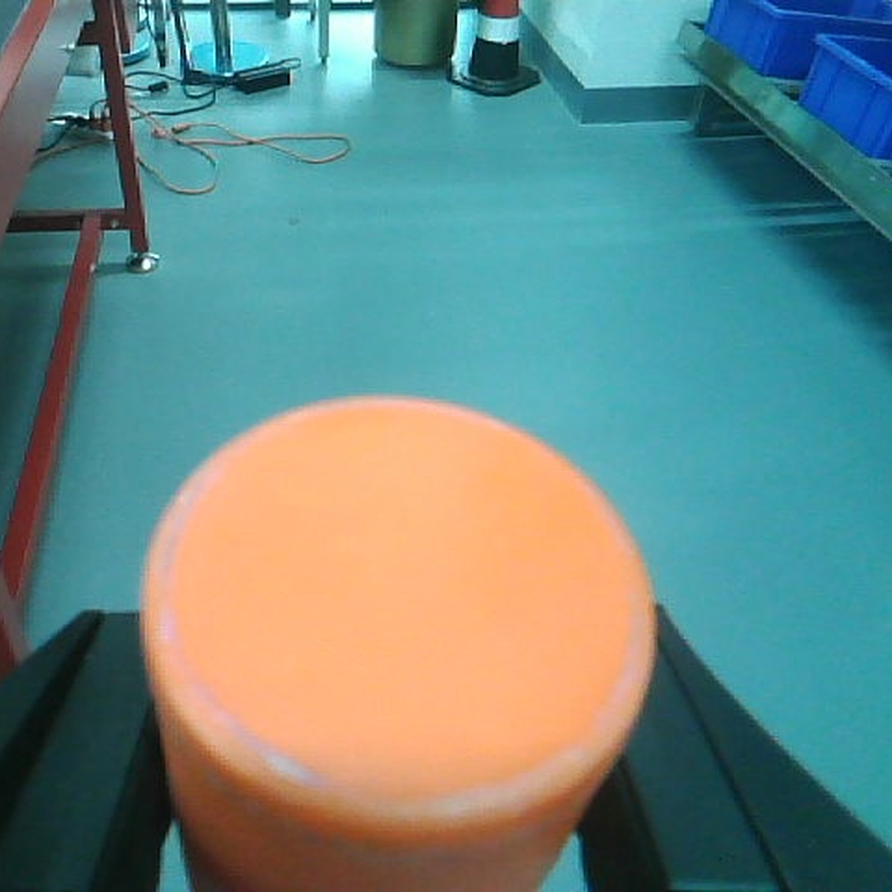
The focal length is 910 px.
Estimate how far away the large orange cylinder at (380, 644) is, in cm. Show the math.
Real size ≈ 4.6 cm
Edge pixels: (144, 644), (655, 644)
Apparent size = 655 - 144 = 511 px
Depth = focal length * real size / apparent size = 910 * 4.6 / 511 = 8.2 cm
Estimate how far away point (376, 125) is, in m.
2.853
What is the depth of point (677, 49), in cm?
269.6
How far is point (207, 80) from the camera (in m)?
3.074
